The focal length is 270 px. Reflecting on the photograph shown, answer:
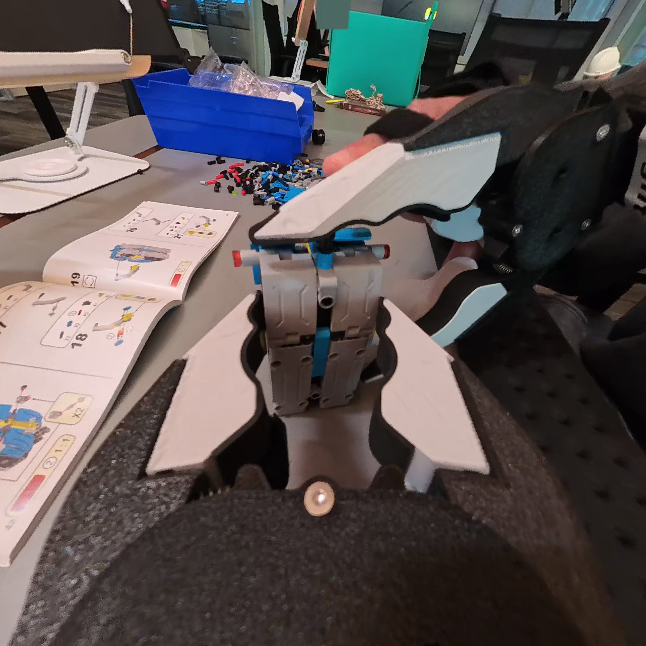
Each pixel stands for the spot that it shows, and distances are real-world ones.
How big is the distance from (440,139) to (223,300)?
0.219 meters

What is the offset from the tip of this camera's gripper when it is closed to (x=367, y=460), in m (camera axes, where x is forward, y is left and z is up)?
(0.022, -0.029, -0.103)

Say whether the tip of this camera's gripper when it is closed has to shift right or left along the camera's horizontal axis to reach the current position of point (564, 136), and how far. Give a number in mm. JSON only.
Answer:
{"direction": "right", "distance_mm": 95}

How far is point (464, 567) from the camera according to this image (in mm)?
43

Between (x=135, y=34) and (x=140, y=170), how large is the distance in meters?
0.172

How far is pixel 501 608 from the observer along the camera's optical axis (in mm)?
39

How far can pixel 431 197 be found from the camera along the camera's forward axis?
4.35 inches

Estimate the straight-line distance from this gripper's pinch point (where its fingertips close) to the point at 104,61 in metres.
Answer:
0.442

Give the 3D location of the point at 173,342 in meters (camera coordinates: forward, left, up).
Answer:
(0.221, 0.122, -0.016)

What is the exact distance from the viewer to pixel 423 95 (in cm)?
14.1

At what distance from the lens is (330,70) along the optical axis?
1.181 m

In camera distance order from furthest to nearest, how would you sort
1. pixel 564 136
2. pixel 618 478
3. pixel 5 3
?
pixel 5 3, pixel 618 478, pixel 564 136

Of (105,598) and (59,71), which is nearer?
(105,598)

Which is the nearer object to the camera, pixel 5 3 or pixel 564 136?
pixel 564 136

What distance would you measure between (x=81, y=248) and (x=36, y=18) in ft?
0.845

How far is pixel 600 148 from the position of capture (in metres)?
0.115

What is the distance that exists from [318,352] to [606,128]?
6.08 inches

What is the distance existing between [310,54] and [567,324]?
2.920m

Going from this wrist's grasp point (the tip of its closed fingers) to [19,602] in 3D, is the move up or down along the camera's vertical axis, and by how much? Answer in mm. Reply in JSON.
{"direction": "down", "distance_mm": 137}

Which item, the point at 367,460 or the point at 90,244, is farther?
the point at 90,244

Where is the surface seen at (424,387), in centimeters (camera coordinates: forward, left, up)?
(8.0, -3.0, -1.9)

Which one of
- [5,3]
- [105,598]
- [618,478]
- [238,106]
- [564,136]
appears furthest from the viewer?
[238,106]

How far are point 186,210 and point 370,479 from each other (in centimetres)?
38.6

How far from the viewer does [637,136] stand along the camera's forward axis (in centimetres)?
11.3

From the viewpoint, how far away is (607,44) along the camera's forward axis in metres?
3.966

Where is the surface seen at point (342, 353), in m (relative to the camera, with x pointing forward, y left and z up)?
(0.148, -0.011, -0.017)

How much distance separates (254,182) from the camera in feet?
1.494
